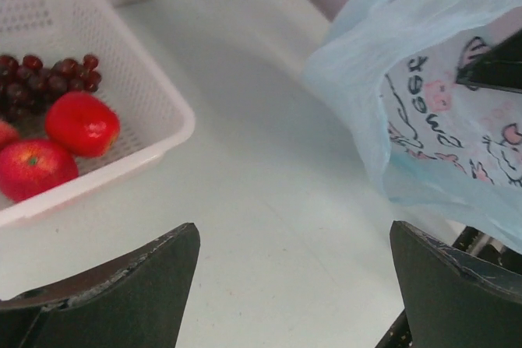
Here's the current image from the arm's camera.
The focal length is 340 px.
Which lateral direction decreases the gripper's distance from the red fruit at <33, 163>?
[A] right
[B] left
B
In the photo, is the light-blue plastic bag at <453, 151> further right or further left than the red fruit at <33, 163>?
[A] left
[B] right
B
